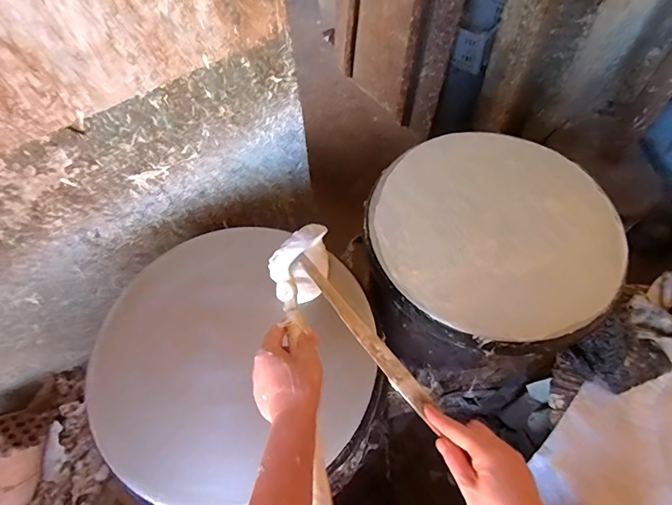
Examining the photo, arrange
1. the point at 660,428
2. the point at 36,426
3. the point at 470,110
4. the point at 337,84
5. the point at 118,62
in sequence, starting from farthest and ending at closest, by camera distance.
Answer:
the point at 337,84 → the point at 470,110 → the point at 36,426 → the point at 660,428 → the point at 118,62

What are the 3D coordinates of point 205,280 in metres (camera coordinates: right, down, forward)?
(-0.191, 0.041, 0.635)

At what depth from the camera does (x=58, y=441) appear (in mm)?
887

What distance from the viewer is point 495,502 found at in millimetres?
408

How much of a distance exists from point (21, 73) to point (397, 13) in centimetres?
152.3

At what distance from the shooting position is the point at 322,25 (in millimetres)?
2609

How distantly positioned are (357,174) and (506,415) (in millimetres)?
1170

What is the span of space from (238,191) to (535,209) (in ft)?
1.74

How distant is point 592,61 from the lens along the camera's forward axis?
1.42 m

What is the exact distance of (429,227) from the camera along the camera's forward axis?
677 millimetres

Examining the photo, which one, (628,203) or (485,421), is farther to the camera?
(628,203)

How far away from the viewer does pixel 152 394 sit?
1.860 feet

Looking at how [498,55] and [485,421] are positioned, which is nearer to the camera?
[485,421]

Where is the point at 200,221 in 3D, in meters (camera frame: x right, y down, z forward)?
(-0.263, -0.059, 0.843)

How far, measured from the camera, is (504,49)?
1481mm

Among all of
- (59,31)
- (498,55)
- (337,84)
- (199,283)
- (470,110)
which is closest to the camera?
(59,31)

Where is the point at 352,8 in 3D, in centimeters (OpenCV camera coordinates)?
(7.5, -109.5, 196.0)

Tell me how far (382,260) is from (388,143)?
1.47 meters

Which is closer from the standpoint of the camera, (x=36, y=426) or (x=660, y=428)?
(x=660, y=428)

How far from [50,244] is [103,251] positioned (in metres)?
0.09

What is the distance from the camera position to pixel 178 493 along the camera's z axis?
0.51 metres

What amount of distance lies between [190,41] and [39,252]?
1.330 ft

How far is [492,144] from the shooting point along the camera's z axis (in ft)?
2.55
